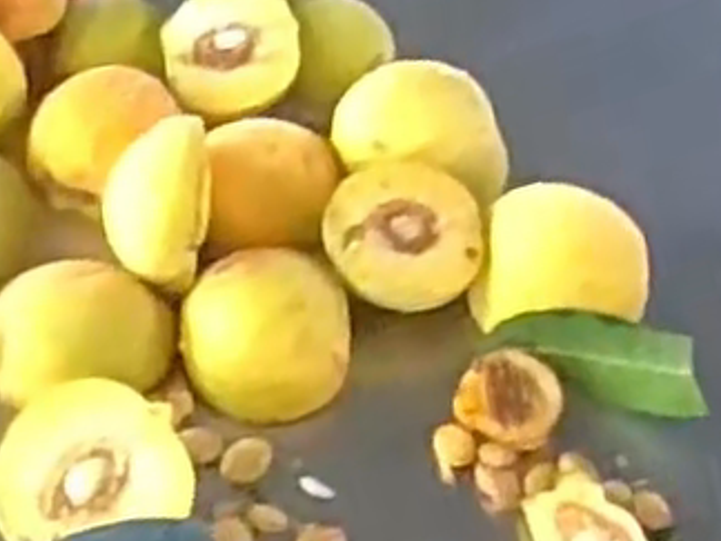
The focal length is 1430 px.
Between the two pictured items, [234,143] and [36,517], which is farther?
[234,143]

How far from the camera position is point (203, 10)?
55.6cm

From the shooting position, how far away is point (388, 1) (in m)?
0.602

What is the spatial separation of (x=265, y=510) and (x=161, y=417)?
0.049m

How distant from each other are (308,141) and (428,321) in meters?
0.081

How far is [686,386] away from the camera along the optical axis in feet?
1.553

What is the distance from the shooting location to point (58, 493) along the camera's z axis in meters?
0.428

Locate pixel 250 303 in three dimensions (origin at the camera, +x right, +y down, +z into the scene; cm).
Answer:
(-3.6, 1.1, 47.2)

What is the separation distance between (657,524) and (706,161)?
0.166m

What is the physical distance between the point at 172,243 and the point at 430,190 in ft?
0.301

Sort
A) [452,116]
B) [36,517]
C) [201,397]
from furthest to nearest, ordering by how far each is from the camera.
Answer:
[452,116], [201,397], [36,517]

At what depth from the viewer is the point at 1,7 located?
0.528 m

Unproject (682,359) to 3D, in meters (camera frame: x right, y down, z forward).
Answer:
(0.107, 0.029, 0.473)

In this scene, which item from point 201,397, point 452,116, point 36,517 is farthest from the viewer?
point 452,116

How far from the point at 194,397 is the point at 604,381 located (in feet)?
0.449

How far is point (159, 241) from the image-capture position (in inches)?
18.94

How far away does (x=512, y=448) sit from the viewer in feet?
1.536

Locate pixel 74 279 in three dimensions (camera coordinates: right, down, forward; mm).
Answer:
(-95, 3, 477)

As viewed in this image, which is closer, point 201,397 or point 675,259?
point 201,397

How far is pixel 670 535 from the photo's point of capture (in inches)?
18.29

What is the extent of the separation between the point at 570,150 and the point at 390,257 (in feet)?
0.395

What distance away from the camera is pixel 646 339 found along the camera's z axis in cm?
48.1

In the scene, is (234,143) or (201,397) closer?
(201,397)
